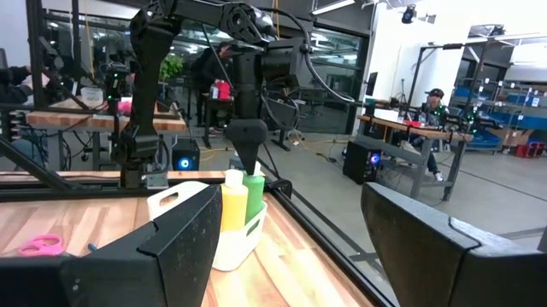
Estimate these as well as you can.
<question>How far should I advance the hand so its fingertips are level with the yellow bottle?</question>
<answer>It's 11.5 in.</answer>
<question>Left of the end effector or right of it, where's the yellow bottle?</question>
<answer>The yellow bottle? left.</answer>
